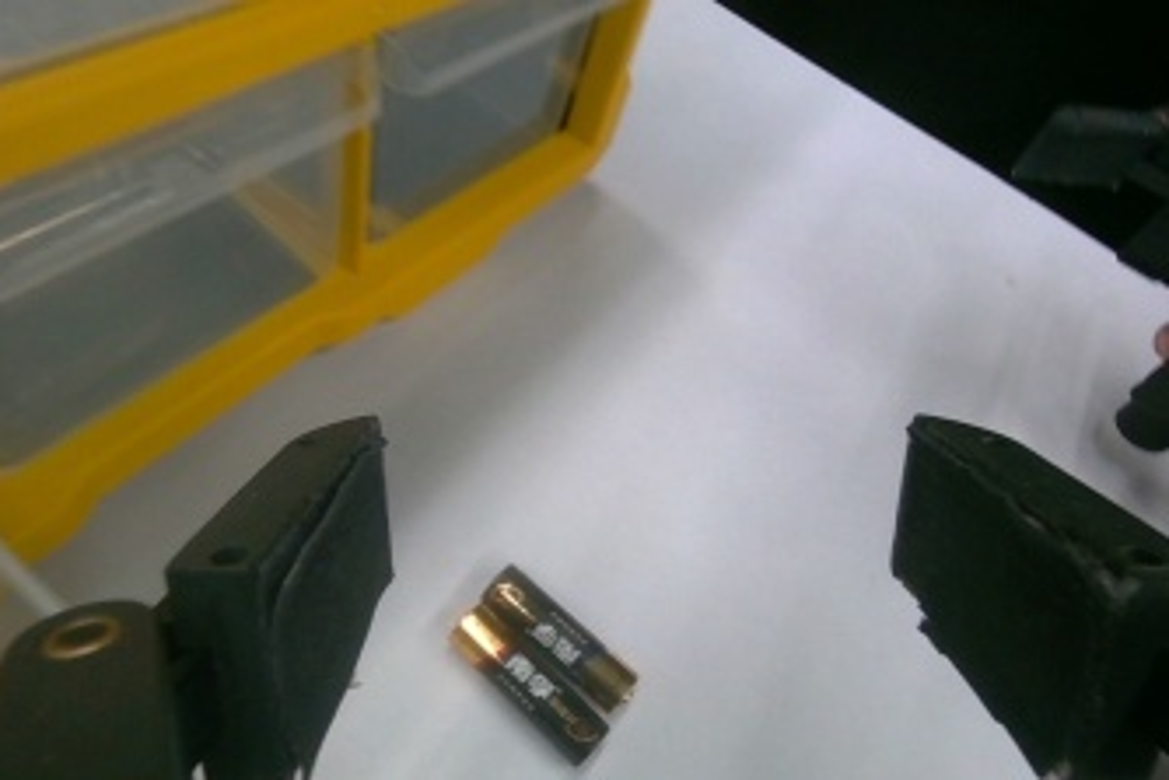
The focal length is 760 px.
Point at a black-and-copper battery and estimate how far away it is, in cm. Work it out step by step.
Location: (565, 718)
Opposite edges: (462, 618), (596, 747)
Span in pixels = sqrt((596 - 462)^2 + (747 - 618)^2) = 186 px
Actual span: about 4.9 cm
Depth = focal length * actual span / span in pixels = 760 * 4.9 / 186 = 20.0 cm
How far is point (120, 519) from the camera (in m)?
0.21
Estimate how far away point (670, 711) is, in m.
0.22
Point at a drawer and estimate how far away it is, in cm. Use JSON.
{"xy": [8, 351], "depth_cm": 16.1}
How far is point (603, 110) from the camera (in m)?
0.30
